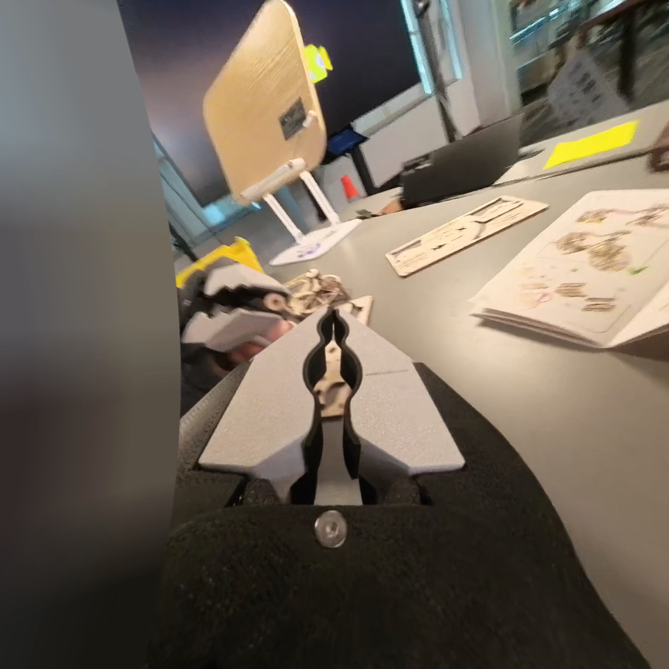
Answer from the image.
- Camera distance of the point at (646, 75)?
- Approx. 2.57 m
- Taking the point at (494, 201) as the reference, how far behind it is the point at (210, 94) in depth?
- Approx. 0.25 m
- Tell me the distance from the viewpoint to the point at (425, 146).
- Approx. 3.84 m
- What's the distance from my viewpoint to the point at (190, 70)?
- Approx. 1.23 m
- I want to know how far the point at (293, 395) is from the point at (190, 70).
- Approx. 1.76 m
